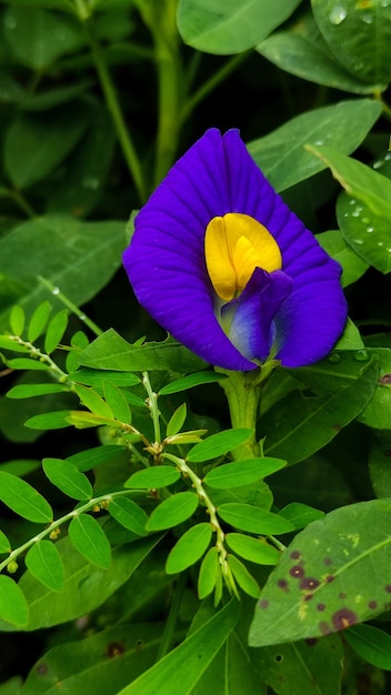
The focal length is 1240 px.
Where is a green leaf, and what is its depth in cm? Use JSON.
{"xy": [314, 133], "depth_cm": 26.2}
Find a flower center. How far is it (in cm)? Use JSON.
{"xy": [238, 252], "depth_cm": 22.2}
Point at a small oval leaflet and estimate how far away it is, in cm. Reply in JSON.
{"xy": [242, 472], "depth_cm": 20.3}
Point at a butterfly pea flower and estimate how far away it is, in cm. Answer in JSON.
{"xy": [232, 264], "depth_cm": 22.3}
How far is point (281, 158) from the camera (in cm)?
25.9
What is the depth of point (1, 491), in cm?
20.6
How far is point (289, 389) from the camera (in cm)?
23.5
